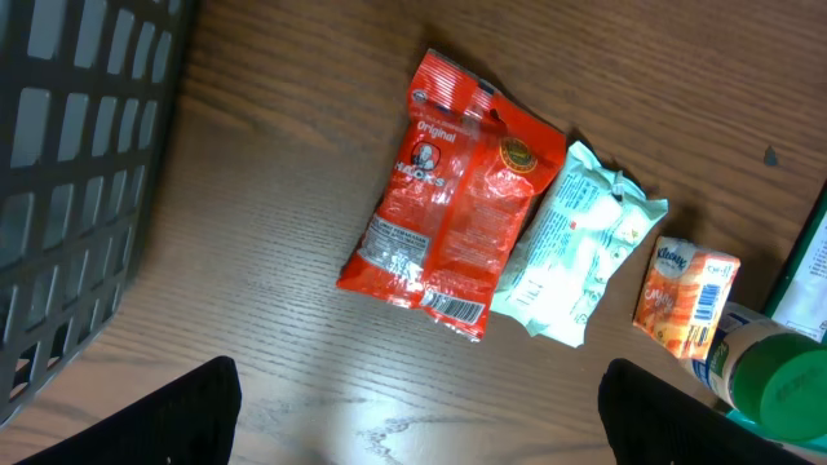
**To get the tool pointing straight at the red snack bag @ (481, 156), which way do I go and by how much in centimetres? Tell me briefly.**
4.1 cm to the right and 0.0 cm up, roughly.

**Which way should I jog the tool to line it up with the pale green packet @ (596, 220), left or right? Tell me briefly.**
Looks like right.

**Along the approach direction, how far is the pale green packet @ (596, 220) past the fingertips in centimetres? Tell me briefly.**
Around 18.8 cm forward.

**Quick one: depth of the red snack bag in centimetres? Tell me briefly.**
Approximately 26.0 cm.

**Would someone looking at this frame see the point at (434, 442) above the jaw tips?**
No.

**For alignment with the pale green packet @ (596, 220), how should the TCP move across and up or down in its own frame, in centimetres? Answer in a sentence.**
Aligning the claw with the pale green packet @ (596, 220) in the gripper frame takes 12.2 cm to the right and 4.5 cm down.

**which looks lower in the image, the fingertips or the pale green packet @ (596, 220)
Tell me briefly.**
The fingertips are lower in the image.

